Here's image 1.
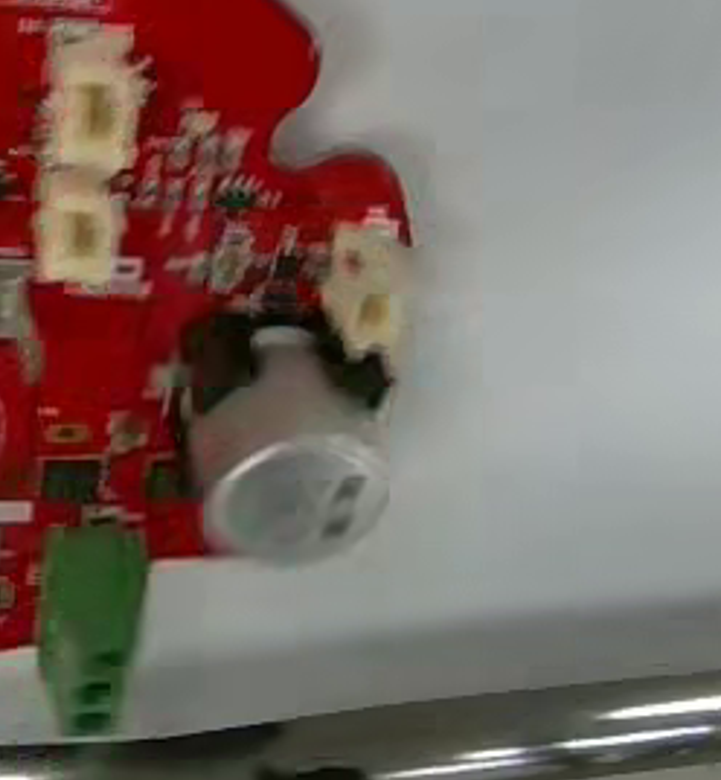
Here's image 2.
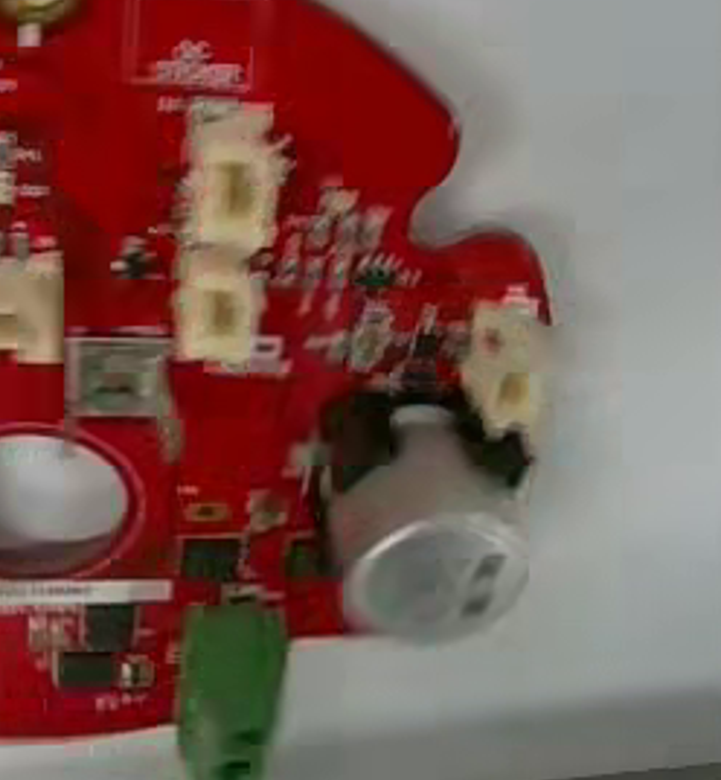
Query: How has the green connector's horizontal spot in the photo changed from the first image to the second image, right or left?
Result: right
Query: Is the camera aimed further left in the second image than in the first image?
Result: yes
